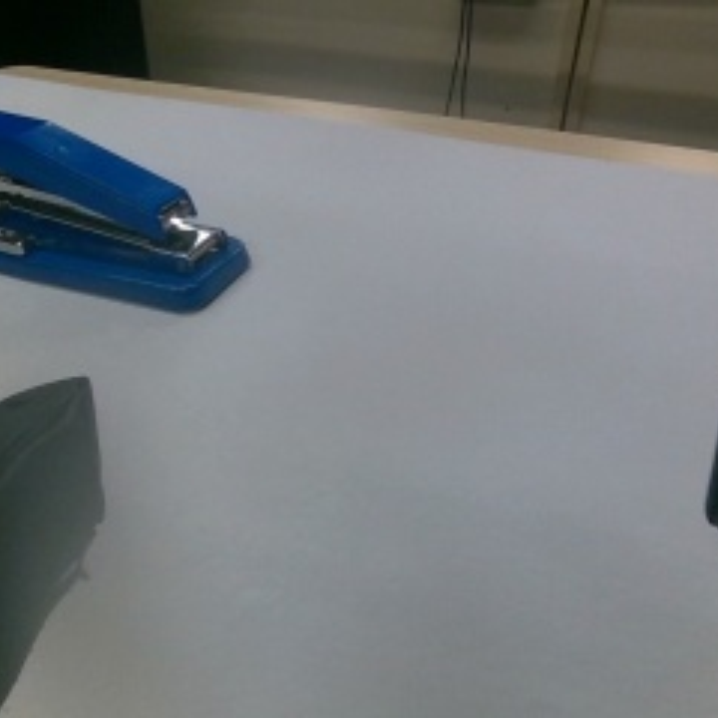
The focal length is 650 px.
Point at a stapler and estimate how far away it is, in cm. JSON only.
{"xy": [82, 225], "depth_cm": 27.4}
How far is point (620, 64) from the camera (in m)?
1.321
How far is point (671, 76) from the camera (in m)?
1.302
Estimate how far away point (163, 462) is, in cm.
19.9
